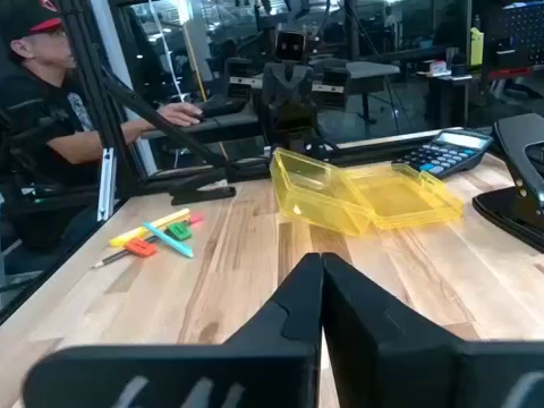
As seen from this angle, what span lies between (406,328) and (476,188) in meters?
0.57

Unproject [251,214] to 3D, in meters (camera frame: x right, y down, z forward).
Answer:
(-0.033, 0.017, 0.591)

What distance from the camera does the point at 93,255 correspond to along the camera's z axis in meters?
0.54

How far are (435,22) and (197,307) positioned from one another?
3846 mm

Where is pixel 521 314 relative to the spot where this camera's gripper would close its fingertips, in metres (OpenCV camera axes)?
(0.200, 0.077, 0.195)

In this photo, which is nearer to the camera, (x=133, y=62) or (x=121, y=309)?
(x=121, y=309)

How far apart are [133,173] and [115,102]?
143 mm

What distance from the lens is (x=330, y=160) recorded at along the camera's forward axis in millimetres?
755

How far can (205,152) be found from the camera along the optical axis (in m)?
0.74

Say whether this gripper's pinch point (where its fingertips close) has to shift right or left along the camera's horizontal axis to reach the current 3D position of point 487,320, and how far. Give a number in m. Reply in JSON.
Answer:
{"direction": "right", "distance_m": 0.169}

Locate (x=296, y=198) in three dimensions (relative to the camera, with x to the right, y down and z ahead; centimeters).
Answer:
(3.2, -0.6, 46.8)

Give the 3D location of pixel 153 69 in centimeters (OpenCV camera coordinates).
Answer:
(-115.6, -131.5, 363.0)

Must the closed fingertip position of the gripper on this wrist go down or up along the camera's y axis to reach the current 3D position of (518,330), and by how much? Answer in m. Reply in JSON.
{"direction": "down", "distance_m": 0.085}

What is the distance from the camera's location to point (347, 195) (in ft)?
1.89

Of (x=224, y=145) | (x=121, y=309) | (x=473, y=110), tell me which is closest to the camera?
(x=121, y=309)

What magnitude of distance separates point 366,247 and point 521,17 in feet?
7.36

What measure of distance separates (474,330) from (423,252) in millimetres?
128

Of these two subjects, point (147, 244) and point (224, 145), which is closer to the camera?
point (147, 244)

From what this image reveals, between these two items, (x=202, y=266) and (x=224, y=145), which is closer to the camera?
(x=202, y=266)

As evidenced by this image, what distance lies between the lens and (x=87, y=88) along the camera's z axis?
2.254ft

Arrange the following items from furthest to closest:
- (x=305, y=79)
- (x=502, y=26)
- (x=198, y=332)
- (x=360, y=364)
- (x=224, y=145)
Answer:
(x=502, y=26) > (x=224, y=145) > (x=305, y=79) > (x=198, y=332) > (x=360, y=364)

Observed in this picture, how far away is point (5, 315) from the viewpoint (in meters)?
0.44

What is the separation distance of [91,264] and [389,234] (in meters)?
0.41

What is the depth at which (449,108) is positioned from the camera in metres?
2.54

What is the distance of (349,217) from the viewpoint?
1.525 ft

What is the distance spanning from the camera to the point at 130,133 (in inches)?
30.91

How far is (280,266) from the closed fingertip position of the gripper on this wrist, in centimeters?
33.2
